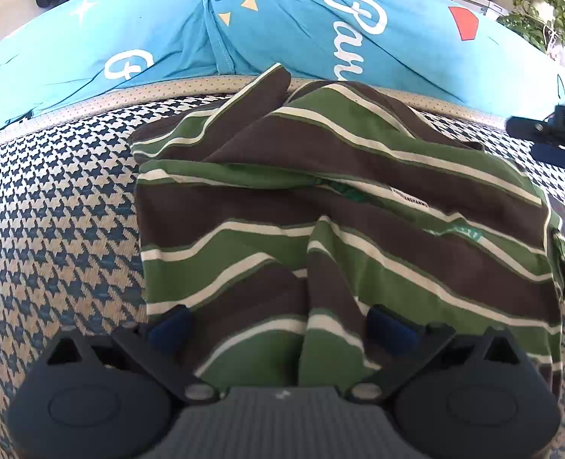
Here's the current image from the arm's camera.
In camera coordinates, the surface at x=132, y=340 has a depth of 8 cm.
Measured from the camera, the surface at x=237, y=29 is 27 cm away.
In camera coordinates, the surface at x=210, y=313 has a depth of 14 cm.
